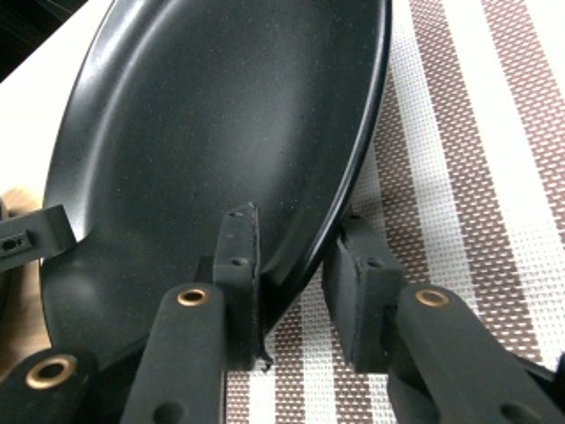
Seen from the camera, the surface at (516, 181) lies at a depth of 12 cm.
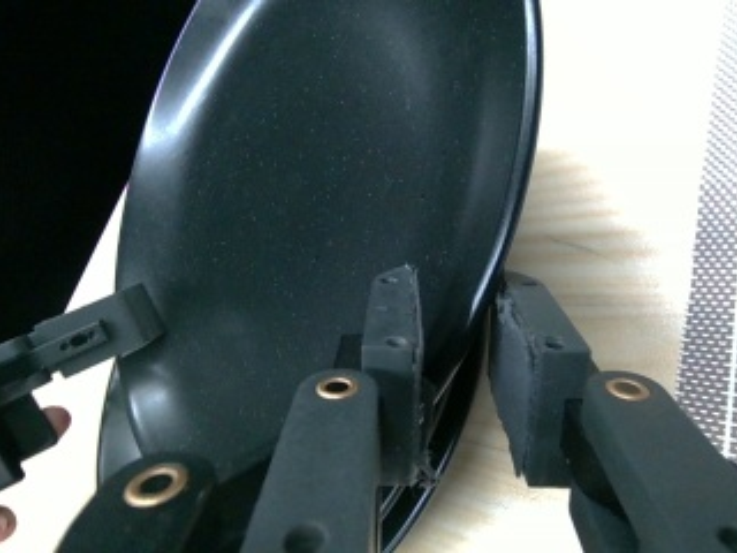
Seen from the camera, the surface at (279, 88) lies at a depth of 22 cm.
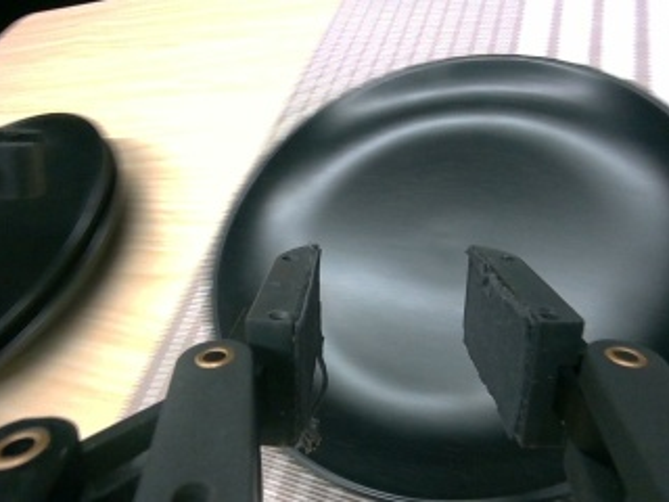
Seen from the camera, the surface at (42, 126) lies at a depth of 34 cm.
